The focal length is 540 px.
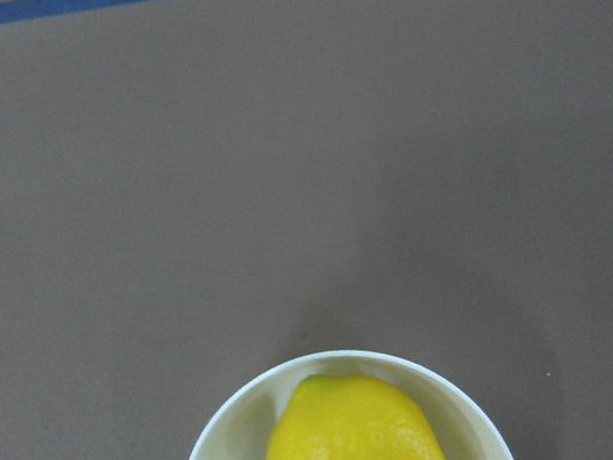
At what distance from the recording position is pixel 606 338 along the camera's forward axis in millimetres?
231

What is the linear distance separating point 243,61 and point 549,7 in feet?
0.438

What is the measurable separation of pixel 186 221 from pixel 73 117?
0.226 feet

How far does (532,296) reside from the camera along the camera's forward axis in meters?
0.232

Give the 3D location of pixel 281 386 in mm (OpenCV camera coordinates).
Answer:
(-10, 60, 206)

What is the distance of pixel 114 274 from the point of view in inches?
9.26

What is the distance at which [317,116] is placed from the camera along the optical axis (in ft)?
0.778

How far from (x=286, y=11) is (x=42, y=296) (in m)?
0.165

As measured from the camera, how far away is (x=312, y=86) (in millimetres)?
238

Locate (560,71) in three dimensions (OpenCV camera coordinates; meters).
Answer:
(0.109, -0.068, 0.237)

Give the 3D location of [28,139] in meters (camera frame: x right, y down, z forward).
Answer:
(-0.124, -0.040, 0.238)

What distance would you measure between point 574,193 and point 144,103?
0.189 m

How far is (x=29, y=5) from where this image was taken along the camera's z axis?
0.790 feet

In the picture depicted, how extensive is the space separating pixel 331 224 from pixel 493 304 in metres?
0.076

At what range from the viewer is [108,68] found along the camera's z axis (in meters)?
0.239

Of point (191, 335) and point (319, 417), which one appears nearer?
point (319, 417)

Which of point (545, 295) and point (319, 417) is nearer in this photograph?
point (319, 417)

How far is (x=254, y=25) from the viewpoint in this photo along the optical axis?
0.239 meters

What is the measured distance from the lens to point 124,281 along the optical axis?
235mm

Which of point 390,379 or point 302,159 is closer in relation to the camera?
point 390,379
